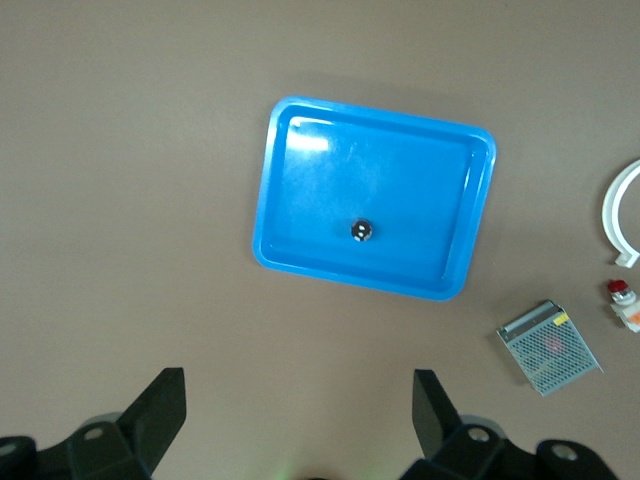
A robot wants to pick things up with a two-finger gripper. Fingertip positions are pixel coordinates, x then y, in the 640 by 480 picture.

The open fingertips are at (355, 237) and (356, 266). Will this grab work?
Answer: No

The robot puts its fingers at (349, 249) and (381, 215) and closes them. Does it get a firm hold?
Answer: Yes

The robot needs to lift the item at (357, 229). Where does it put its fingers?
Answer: [[345, 231], [376, 225]]

